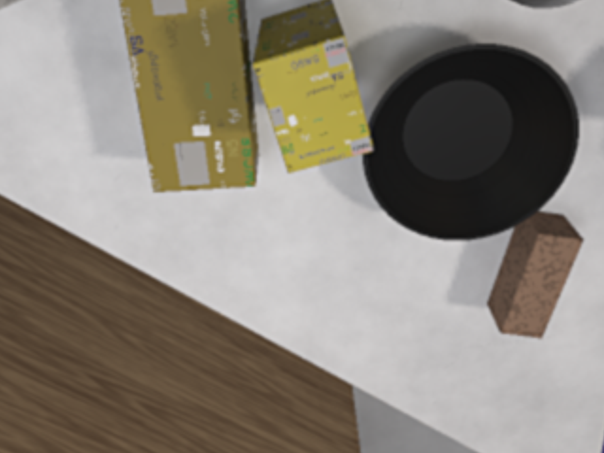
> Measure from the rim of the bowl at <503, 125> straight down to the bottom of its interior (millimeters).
Roughly 30 mm.
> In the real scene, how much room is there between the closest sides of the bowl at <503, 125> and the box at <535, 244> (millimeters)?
Roughly 13 mm.
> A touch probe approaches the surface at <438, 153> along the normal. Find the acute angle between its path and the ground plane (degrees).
Roughly 90 degrees.
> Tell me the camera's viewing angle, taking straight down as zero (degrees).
Roughly 29 degrees.
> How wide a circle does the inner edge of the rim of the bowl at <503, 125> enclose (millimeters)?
Roughly 120 mm.
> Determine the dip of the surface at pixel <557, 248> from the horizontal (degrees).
Roughly 1 degree.
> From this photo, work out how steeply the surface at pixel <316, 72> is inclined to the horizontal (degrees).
Roughly 0 degrees.
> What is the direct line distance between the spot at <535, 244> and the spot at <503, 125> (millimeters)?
Roughly 79 mm.
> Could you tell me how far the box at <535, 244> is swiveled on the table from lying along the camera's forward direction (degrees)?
Roughly 11 degrees.
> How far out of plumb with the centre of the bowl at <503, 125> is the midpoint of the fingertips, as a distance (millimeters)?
Roughly 132 mm.
